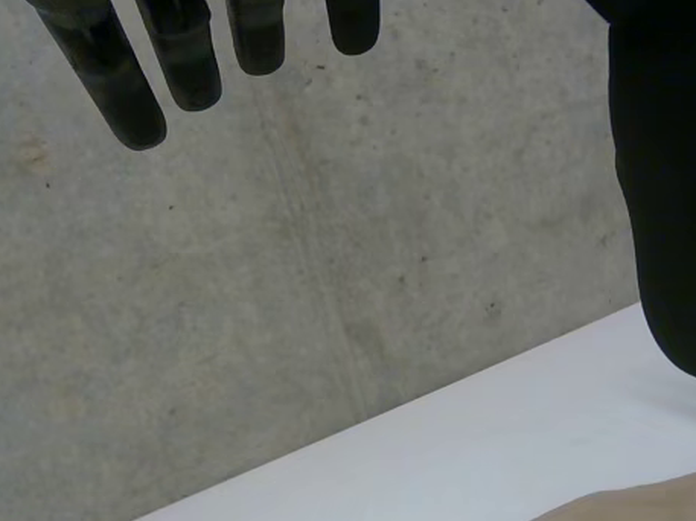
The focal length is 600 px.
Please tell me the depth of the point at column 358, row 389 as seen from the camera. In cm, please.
74.1 cm
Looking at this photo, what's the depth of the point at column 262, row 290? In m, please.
0.702 m
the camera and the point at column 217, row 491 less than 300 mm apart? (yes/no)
no
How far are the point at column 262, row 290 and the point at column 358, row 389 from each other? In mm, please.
173 mm
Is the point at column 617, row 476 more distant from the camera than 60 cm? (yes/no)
no
